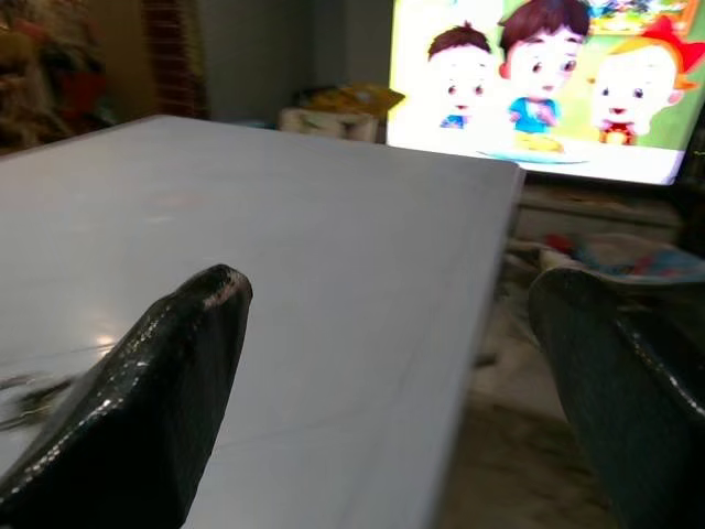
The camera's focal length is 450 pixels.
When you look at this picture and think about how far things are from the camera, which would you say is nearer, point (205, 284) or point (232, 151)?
Point (205, 284) is in front.
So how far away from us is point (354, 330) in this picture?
Estimated at 34.3 cm.
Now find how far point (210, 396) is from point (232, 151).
I'd say 81.8 cm.
